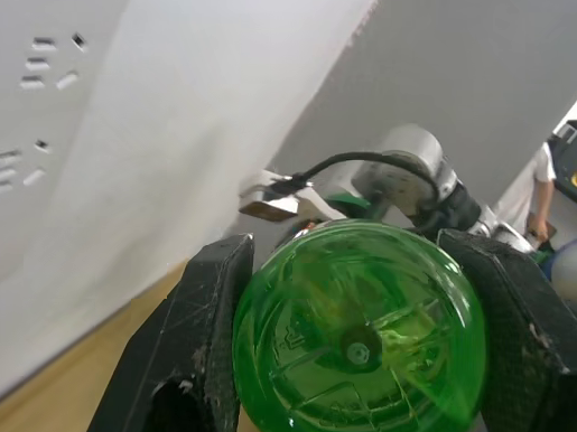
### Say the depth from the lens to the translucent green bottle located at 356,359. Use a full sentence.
The translucent green bottle located at 356,359 appears at a camera distance of 77 mm.

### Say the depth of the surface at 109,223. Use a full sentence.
The surface at 109,223 appears at a camera distance of 301 mm.

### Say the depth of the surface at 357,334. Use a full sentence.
The surface at 357,334 appears at a camera distance of 78 mm.

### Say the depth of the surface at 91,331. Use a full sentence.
The surface at 91,331 appears at a camera distance of 436 mm.

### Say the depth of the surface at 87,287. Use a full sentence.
The surface at 87,287 appears at a camera distance of 343 mm.

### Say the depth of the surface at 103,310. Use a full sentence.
The surface at 103,310 appears at a camera distance of 427 mm.

